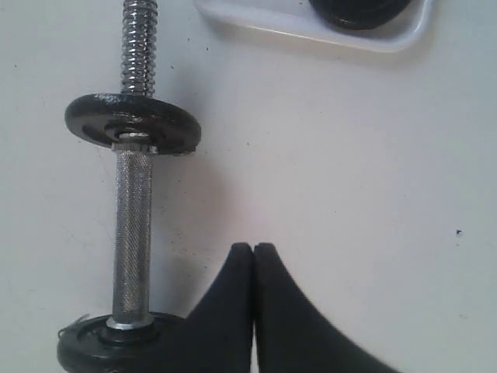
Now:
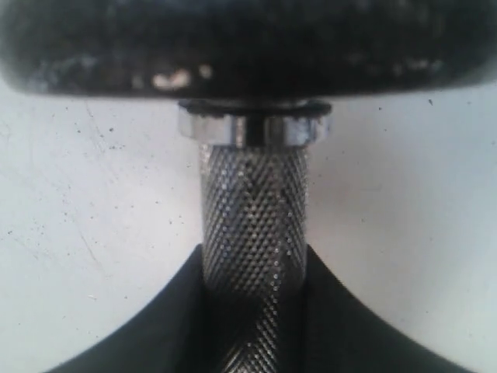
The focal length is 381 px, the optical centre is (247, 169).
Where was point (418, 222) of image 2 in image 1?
[255, 194]
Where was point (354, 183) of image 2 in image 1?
[223, 181]
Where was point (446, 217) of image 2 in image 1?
[267, 190]
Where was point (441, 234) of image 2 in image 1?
[267, 198]
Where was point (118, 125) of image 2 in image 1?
[113, 174]
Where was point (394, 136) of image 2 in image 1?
[235, 157]
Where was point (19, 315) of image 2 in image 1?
[68, 283]
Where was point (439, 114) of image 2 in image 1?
[252, 144]
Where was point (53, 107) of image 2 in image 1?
[83, 171]
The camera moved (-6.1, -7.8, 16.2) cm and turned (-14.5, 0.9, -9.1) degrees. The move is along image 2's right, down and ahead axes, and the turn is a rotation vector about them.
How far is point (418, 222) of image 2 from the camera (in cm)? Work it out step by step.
In image 1: (255, 194)
Lens distortion: small
Without the rotation = (255, 194) rotated by (14.5, -0.9, 9.1) degrees = (253, 98)
Parallax in x = 253 - 418 = -165 px
Pixels from centre = 253 - 247 = 6 px
Depth = (focal length · move right - pixels from centre · move ahead) / parallax = (381 · (-6.1) - 6 · 16.2) / (-165) = (-2324.1 - 97.2) / (-165) = -2421.3 / (-165) = 14.7 cm
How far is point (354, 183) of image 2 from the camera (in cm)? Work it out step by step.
In image 1: (223, 181)
Lens distortion: small
Without the rotation = (223, 181) rotated by (14.5, -0.9, 9.1) degrees = (222, 79)
Parallax in x = 222 - 354 = -132 px
Pixels from centre = 222 - 247 = -25 px
Depth = (focal length · move right - pixels from centre · move ahead) / parallax = (381 · (-6.1) - (-25) · 16.2) / (-132) = (-2324.1 - (-405)) / (-132) = -1919.1 / (-132) = 14.5 cm
